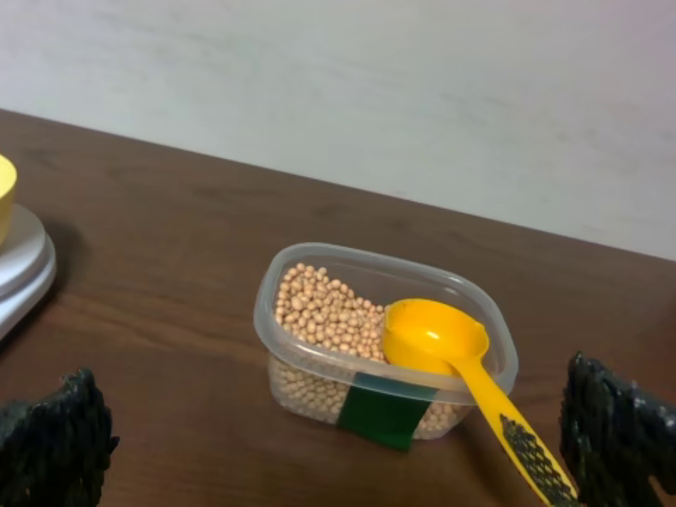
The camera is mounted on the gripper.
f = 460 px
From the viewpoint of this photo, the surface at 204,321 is 34.1 cm away.
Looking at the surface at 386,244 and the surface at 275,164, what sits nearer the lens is the surface at 386,244.
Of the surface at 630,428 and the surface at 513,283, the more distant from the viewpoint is the surface at 513,283.
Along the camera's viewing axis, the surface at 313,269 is 32.3 cm out.
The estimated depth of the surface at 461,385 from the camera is 24.7 cm.
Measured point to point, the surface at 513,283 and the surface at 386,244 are 14.4 cm apart.
